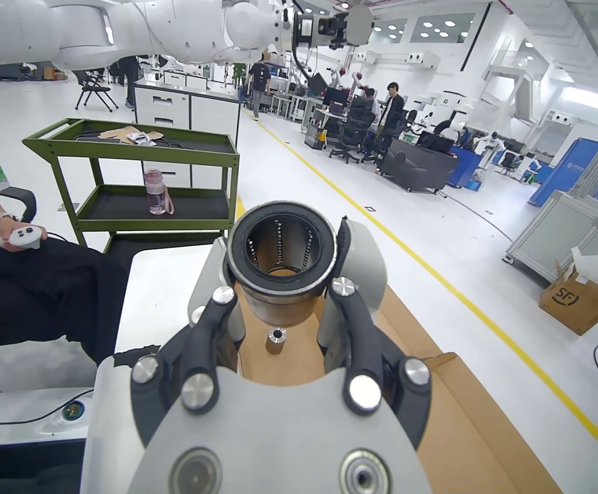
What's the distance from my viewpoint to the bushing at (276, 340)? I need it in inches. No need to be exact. 17 inches, roughly.
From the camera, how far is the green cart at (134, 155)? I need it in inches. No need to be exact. About 31 inches.
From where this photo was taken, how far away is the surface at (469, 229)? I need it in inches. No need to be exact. Estimated at 100 inches.
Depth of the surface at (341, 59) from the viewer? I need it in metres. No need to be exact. It's 5.61 metres away.
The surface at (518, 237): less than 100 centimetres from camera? no
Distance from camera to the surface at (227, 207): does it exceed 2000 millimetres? no
